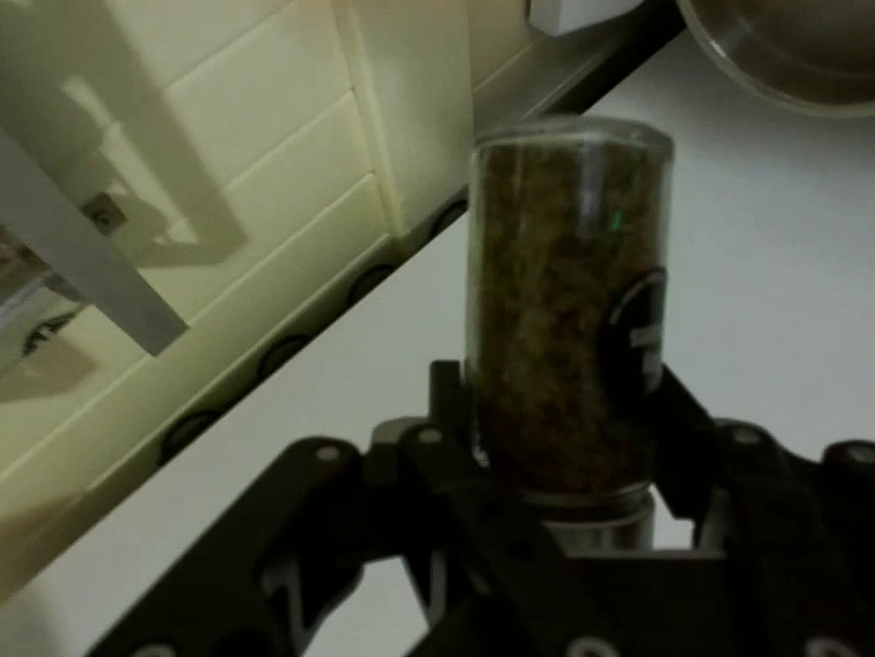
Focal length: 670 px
How much length does the dark label have (cm)? Answer in JSON. Answer: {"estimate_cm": 2.4}
What depth would a depth sensor at the camera report for the dark label (cm)? Answer in JSON. Answer: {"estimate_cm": 13.6}
